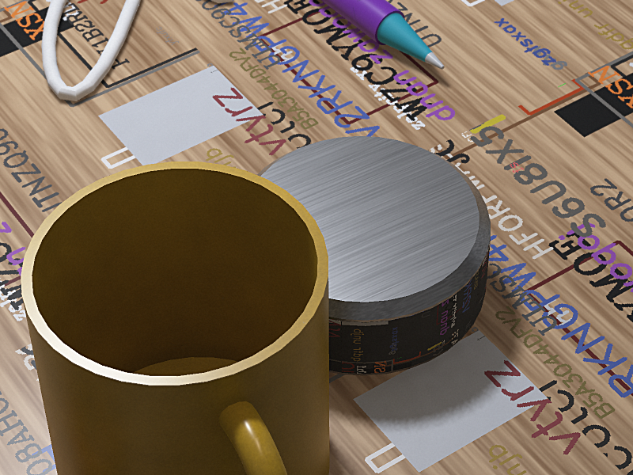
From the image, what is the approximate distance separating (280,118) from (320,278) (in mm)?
188

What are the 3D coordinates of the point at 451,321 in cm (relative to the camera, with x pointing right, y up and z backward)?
(4.3, -2.7, -54.3)

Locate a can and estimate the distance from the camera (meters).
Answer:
[392, 248], 0.542 meters

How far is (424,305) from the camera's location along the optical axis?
20.82 inches

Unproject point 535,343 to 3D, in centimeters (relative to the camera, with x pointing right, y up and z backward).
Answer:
(7.3, -3.5, -55.9)

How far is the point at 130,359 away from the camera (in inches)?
21.33

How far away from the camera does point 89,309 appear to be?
51.3 centimetres

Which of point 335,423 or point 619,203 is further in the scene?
point 619,203

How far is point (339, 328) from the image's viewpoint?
0.530m

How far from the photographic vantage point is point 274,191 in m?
0.483

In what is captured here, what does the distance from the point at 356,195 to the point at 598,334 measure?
0.093 meters

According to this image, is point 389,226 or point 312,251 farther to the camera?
point 389,226

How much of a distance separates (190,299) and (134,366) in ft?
0.106

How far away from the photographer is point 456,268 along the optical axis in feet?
1.756

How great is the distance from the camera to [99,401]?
445 millimetres

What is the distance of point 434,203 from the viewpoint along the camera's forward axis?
55.6cm

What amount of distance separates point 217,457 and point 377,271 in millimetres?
102

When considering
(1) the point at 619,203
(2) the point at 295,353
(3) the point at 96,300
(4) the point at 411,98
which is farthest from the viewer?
(4) the point at 411,98
